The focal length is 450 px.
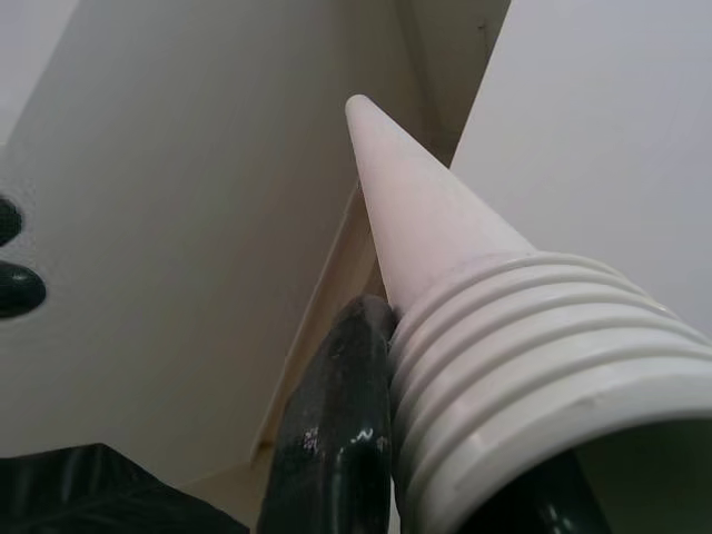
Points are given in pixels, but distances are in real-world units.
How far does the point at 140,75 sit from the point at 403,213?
2.938 ft

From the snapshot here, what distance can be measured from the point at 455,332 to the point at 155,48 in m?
0.954

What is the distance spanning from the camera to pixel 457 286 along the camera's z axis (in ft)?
0.239

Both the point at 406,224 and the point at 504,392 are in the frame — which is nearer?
the point at 504,392

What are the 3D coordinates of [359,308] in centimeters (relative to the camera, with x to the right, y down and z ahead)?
(0.1, 0.8, 7.8)

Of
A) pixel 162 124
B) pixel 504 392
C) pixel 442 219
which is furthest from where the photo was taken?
pixel 162 124

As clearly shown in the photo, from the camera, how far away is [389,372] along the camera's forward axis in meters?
0.074

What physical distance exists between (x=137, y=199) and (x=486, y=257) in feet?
2.960

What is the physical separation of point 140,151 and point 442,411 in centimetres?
92.0

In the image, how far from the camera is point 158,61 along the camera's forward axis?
2.772 ft

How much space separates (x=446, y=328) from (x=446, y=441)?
1.6 centimetres

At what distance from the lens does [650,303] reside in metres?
0.067

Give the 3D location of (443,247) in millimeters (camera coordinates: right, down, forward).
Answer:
(18, -3, 91)

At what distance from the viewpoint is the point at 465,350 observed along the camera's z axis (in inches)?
2.52

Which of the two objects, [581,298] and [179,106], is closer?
[581,298]

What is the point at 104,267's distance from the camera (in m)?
0.833

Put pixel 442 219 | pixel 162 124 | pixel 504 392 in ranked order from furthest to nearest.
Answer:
pixel 162 124 → pixel 442 219 → pixel 504 392

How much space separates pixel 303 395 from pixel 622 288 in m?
0.052

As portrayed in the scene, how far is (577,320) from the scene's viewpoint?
0.060 meters

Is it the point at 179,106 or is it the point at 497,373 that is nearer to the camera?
the point at 497,373

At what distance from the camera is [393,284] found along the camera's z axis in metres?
0.096

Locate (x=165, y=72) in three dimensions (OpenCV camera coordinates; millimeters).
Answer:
(-360, -358, 855)

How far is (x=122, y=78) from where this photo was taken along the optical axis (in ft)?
2.674
